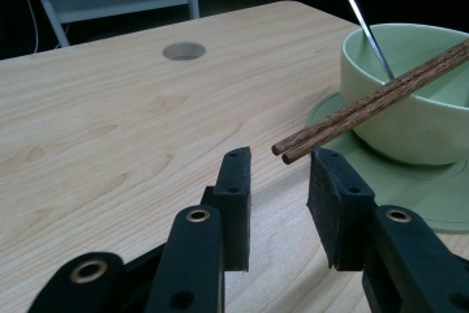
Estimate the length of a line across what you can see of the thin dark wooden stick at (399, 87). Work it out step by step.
Real span ≈ 1.0 cm
Opposite edges: (395, 78), (405, 97)
Span in pixels = √((405 - 395)² + (97 - 78)²) = 21 px
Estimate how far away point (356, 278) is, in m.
0.148
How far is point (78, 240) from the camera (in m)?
0.158
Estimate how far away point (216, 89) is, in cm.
27.5
